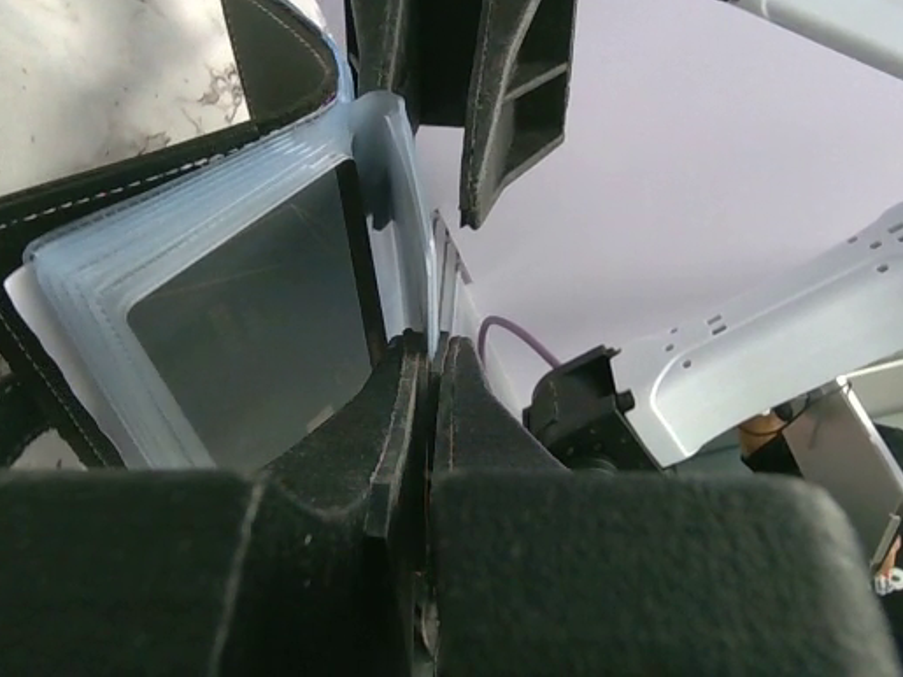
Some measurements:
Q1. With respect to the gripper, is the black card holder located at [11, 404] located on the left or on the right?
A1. left

